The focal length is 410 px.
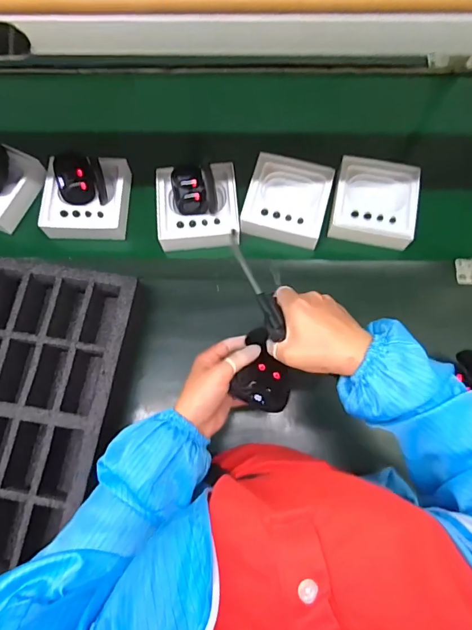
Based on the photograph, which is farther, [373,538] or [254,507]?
[254,507]

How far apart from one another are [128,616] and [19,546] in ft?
1.285

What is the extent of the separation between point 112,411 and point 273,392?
0.809ft

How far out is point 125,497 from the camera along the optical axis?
380mm

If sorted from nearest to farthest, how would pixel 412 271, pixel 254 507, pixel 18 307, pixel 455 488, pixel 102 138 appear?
pixel 254 507 → pixel 455 488 → pixel 18 307 → pixel 412 271 → pixel 102 138

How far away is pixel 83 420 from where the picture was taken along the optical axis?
1.859ft

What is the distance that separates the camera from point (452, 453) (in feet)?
1.184

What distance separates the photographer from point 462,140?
953 mm

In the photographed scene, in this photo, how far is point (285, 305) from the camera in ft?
1.375

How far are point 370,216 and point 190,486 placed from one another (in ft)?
1.683

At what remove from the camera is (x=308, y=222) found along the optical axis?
0.692 meters

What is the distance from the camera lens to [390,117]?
0.979 meters

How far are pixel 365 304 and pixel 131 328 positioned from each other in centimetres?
39.1

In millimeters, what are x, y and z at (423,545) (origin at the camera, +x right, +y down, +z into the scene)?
(108, 133, 237)

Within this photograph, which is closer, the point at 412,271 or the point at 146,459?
the point at 146,459

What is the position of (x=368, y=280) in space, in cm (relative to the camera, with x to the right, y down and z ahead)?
(22.4, -5.8, 69.8)

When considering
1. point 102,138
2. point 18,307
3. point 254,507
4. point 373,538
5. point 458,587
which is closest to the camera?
point 458,587

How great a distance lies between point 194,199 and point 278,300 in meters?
0.349

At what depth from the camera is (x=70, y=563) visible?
346mm

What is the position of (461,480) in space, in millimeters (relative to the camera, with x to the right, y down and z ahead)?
(195, 144, 357)

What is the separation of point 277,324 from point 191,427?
5.34 inches

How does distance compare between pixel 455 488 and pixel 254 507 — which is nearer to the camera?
pixel 254 507

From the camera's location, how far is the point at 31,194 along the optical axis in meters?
0.731
